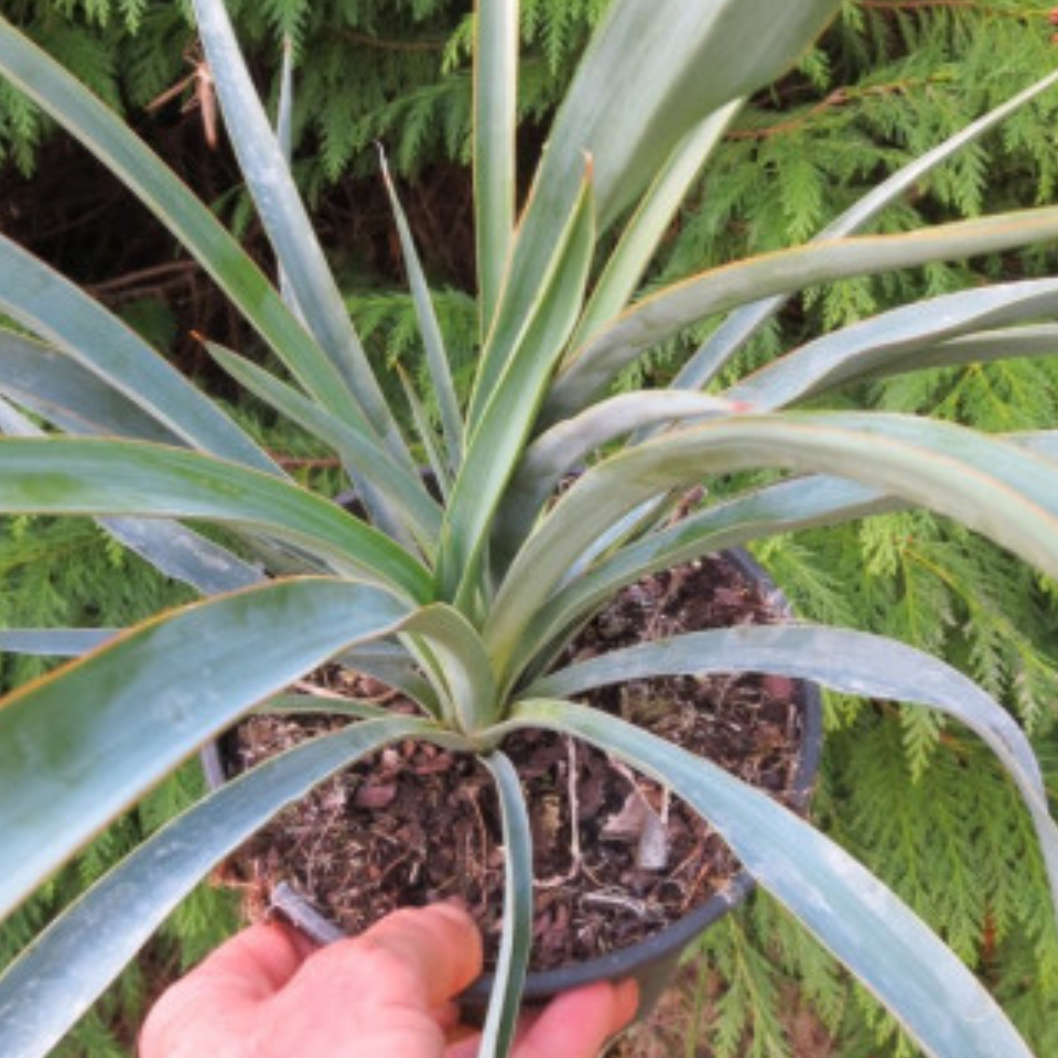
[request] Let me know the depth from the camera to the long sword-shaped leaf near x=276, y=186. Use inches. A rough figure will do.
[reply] The depth is 22 in.
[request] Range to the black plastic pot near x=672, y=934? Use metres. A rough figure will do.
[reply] It's 0.56 m away.
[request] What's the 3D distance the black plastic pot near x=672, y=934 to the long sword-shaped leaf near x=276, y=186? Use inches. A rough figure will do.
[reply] roughly 9 in
